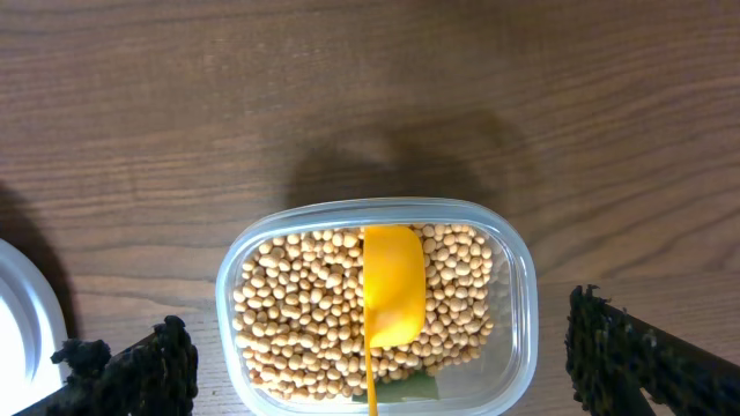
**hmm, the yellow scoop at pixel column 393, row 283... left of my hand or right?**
Right.

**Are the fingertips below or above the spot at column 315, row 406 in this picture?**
Above.

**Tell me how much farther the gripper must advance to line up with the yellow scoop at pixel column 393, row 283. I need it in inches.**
About 3.5 in.

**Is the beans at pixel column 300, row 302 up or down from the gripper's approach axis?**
Down.

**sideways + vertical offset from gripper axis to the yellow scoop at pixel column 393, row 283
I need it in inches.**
0.5 in right, then 1.8 in down.

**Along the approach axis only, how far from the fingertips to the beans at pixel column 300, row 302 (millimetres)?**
About 89 mm.

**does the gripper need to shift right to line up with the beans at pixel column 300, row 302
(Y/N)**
N.

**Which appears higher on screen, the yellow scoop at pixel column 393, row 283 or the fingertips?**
The yellow scoop at pixel column 393, row 283.

